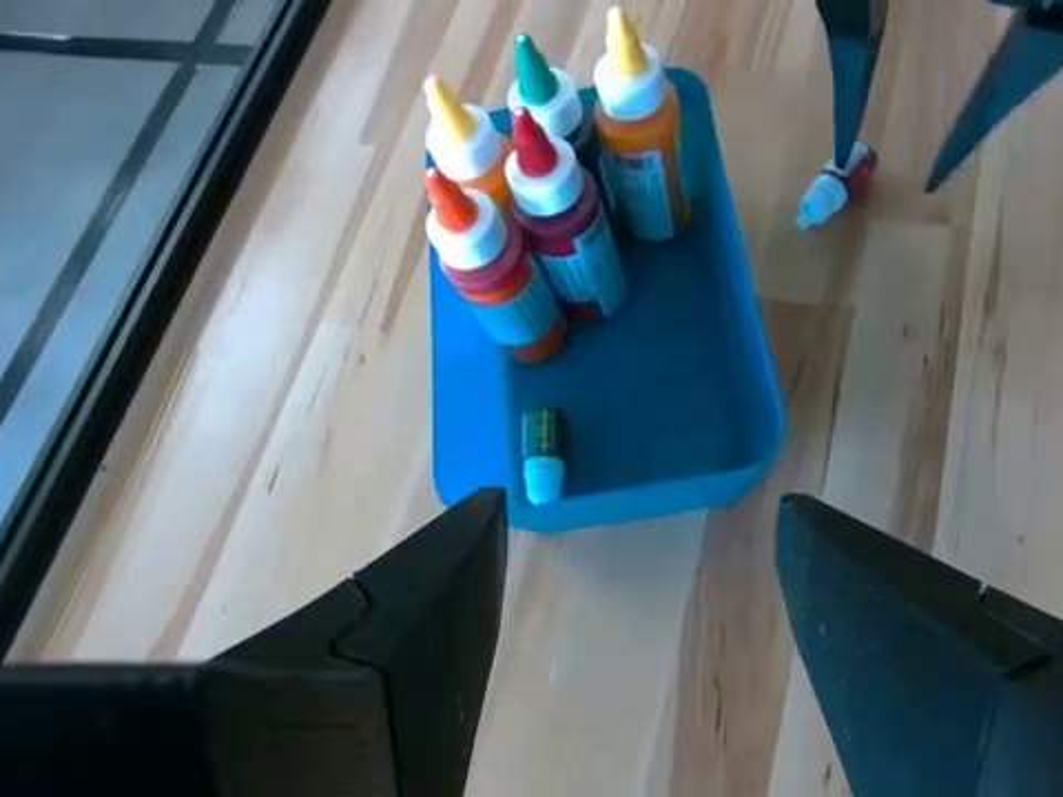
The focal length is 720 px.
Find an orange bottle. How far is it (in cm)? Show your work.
Location: (636, 111)
Edge pixels: (599, 128), (681, 119)
Span in the image = sqrt((681 - 599)^2 + (128 - 119)^2) = 82 px
Physical span ≈ 3.3 cm
Depth = focal length * physical span / span in the image = 720 * 3.3 / 82 = 29.0 cm
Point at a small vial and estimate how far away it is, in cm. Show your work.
Location: (838, 187)
Edge pixels: (798, 212), (875, 159)
Span in the image = sqrt((875 - 798)^2 + (212 - 159)^2) = 93 px
Physical span ≈ 4.5 cm
Depth = focal length * physical span / span in the image = 720 * 4.5 / 93 = 34.8 cm
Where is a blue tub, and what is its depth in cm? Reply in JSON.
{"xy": [661, 377], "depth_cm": 32.6}
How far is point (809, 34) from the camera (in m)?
0.382
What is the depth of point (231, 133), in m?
0.426
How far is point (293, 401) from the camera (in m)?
0.368
